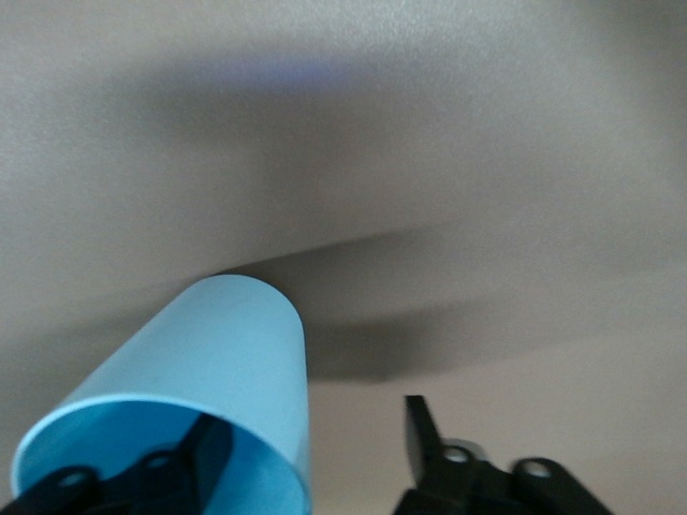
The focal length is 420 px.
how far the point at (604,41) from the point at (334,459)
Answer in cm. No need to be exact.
Around 22 cm
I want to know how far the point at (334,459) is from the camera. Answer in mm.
Around 220 mm
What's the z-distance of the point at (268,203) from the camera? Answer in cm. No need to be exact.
Around 16 cm
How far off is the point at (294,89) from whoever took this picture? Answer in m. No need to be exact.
Around 0.15 m
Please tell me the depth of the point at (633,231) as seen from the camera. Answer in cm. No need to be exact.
Around 17 cm
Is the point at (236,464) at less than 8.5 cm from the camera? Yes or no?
No
